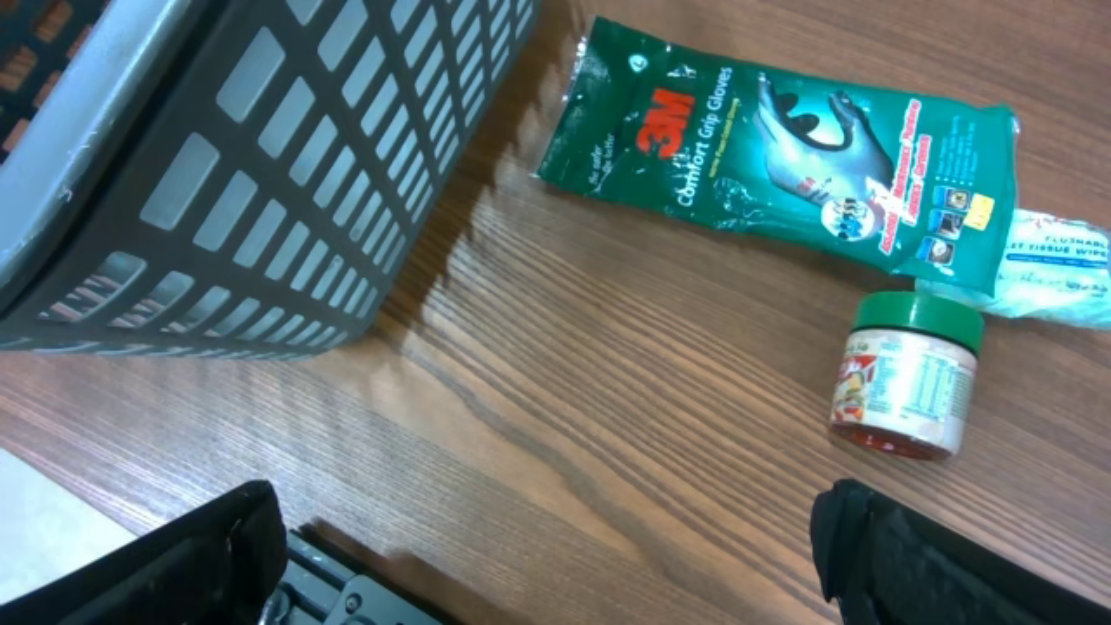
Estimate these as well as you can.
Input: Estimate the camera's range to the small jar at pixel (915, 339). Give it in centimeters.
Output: About 31.7 cm from the camera.
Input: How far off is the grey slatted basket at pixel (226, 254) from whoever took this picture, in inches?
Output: Roughly 7.4 in from the viewpoint.
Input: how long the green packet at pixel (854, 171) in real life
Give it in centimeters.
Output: Around 29.4 cm long.
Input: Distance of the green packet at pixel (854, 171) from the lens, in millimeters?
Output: I'd say 367 mm.
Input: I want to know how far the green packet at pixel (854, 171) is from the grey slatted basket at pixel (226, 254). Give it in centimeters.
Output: My estimate is 36.3 cm.
